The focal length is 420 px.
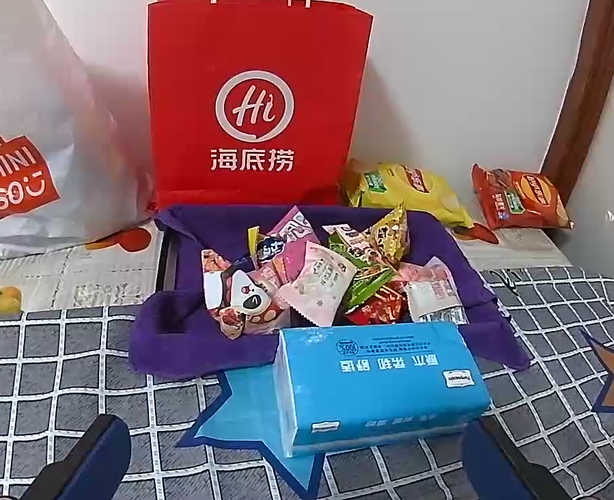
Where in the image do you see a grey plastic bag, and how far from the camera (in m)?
(8, 135), 0.334 m

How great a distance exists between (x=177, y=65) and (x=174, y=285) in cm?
22.9

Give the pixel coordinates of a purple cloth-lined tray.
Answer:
(182, 332)

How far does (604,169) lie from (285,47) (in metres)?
0.607

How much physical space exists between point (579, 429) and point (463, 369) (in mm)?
170

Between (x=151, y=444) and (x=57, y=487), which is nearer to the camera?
(x=57, y=487)

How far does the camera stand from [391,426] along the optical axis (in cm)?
27.9

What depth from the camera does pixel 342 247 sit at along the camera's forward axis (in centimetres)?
42.3

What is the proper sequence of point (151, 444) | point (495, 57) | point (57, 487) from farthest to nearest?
point (495, 57)
point (151, 444)
point (57, 487)

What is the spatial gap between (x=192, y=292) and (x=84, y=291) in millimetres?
124

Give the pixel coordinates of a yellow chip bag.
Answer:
(404, 188)

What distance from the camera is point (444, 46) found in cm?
56.9

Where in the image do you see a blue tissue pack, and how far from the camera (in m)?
(378, 385), 0.285 m

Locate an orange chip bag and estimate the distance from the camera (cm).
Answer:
(519,198), 63.3 cm

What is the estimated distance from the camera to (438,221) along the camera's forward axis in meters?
0.535

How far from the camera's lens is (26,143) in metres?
0.348

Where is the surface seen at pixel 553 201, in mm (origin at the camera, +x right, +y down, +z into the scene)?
(432, -97, 647)

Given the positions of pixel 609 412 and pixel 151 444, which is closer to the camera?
pixel 151 444

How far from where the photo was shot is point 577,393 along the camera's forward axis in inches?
14.30

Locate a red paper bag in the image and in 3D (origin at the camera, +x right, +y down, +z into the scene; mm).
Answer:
[254, 100], at (-55, -163, 434)

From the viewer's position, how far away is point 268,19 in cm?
37.9

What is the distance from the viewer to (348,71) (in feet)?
1.398

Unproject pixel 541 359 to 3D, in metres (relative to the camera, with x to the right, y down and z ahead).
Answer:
(0.257, 0.112, 0.397)
